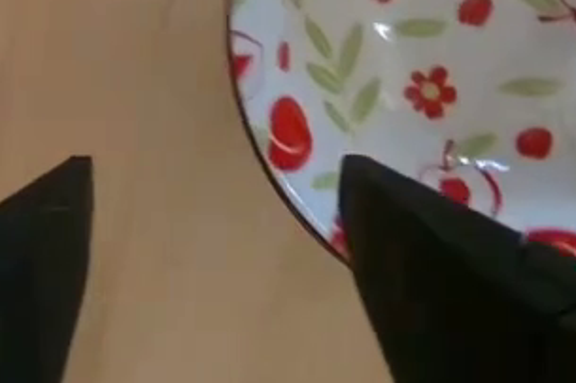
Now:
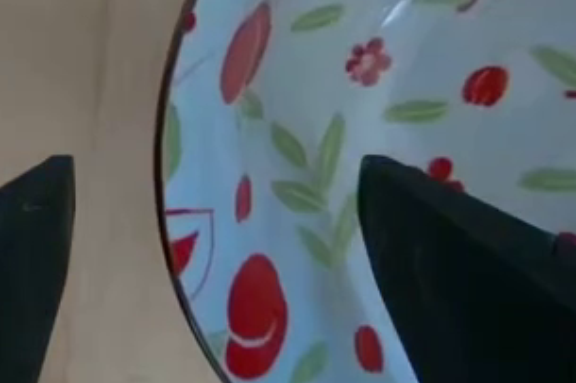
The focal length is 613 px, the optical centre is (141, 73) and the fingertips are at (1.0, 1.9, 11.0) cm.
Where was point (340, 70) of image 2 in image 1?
out of view
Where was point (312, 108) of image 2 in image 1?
[338, 14]
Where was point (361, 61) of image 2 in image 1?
out of view
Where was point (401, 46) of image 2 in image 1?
out of view
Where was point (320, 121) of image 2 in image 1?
[343, 25]
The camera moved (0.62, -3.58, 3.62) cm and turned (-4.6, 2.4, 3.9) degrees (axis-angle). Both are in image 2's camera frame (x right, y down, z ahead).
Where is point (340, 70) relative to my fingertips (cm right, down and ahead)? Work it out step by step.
Match in image 1: out of view, so can't triangulate
Estimated depth ≈ 12.3 cm
Right of the camera = (x − centre x) × depth / focal length = (340 − 141) × 12.3 / 613 = 4.0 cm
Down from the camera = (y − centre y) × depth / focal length = (70 − 73) × 12.3 / 613 = -0.1 cm
Offset = (right, down, depth) − fingertips = (4.0, -0.1, 12.3) − (1.0, 1.9, 11.0) = (3.0, -2.0, 1.3) cm
Would the fingertips close on that exact spot? no
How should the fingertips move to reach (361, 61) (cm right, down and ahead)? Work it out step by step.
Match in image 1: out of view, so can't triangulate
Estimated depth ≈ 12.4 cm
Right of the camera = (x − centre x) × depth / focal length = (361 − 141) × 12.4 / 613 = 4.5 cm
Down from the camera = (y − centre y) × depth / focal length = (61 − 73) × 12.4 / 613 = -0.2 cm
Offset = (right, down, depth) − fingertips = (4.5, -0.2, 12.4) − (1.0, 1.9, 11.0) = (3.5, -2.1, 1.4) cm
Would the fingertips close on that exact spot? no
